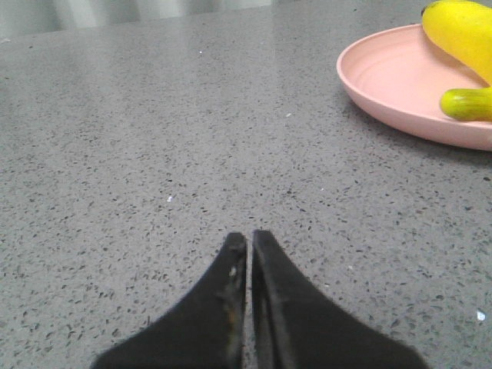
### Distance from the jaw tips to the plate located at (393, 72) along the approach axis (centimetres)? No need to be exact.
23 cm

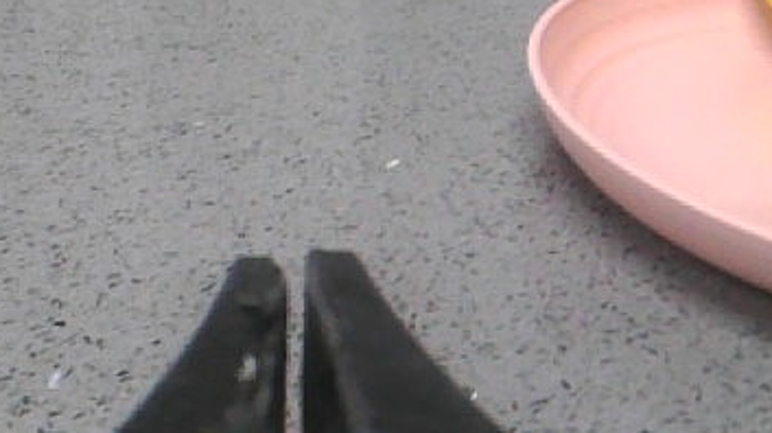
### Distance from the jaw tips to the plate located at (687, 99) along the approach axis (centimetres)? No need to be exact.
22 cm

